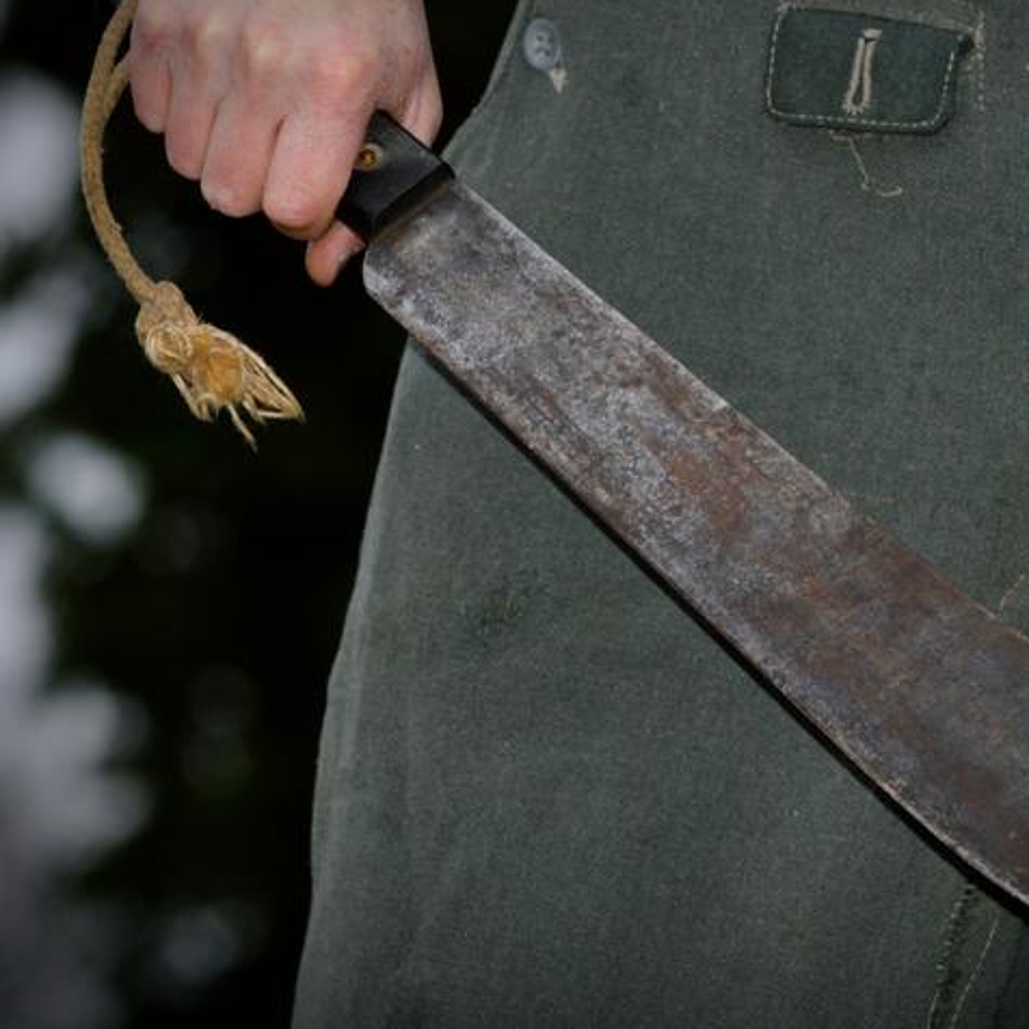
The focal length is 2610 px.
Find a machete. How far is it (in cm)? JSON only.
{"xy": [811, 582], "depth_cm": 78.4}
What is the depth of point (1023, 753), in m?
0.766
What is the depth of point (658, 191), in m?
0.884
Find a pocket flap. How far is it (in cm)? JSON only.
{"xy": [861, 70], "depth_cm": 86.5}
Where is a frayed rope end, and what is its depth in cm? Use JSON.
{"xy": [210, 364], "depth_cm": 85.8}
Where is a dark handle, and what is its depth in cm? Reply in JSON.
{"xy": [390, 178], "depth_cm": 83.6}
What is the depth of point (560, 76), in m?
0.900
